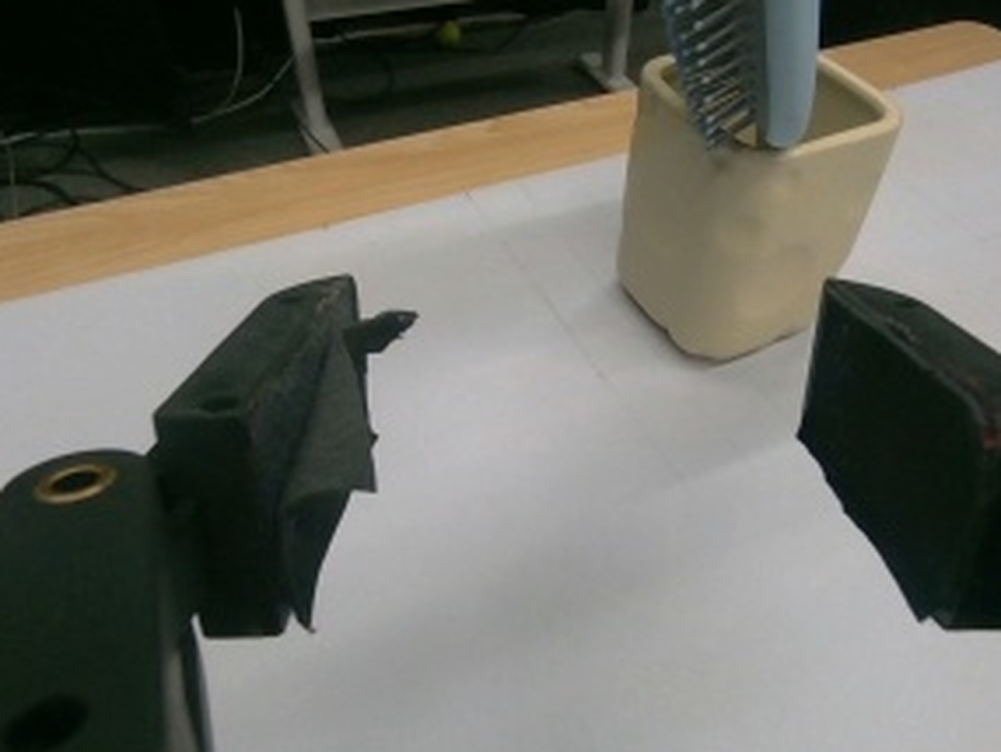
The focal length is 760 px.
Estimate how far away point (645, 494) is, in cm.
29.3
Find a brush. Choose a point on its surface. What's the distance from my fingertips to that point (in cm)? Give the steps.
Where the fingertips would meet: at (583, 348), depth ≈ 10.8 cm
Brush: at (743, 5), depth ≈ 20.8 cm
Forward = object depth - fingertip depth = 20.8 - 10.8 = 10.0 cm
Right of the fingertips ≈ 4.8 cm
Down from the fingertips ≈ -9.9 cm
Distance = √(forward² + right² + down²) = √(10.0² + 4.8² + (-9.9)²) = 14.9 cm
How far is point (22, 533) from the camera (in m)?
0.07
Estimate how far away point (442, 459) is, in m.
0.30
